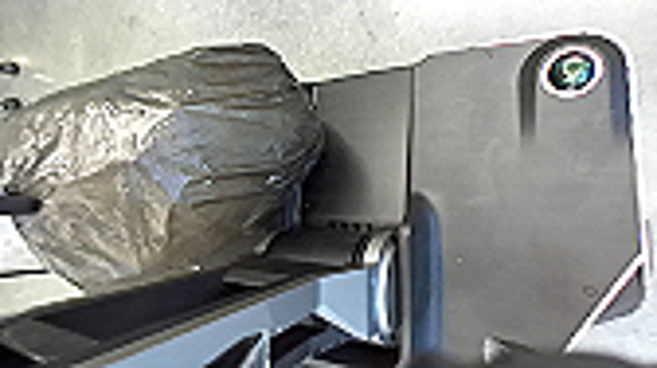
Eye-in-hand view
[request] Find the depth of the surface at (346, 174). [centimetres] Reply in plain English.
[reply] 53 cm, roughly.
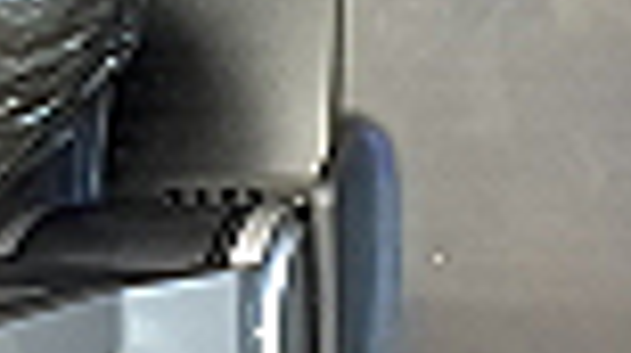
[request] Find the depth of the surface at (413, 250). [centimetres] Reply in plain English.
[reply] 40 cm, roughly.
